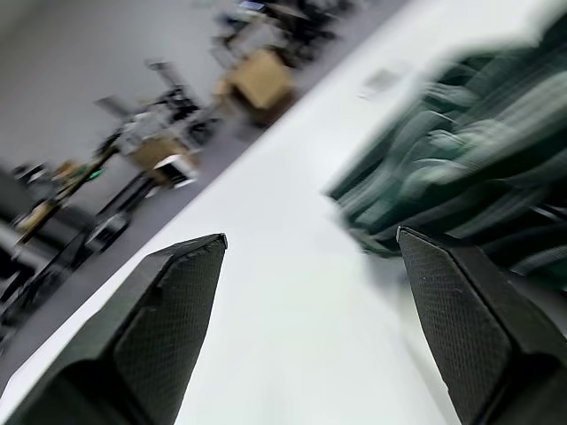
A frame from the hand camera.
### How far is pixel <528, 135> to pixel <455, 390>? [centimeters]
7.3

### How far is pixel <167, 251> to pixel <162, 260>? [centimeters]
0.6

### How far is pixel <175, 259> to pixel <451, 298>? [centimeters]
7.0

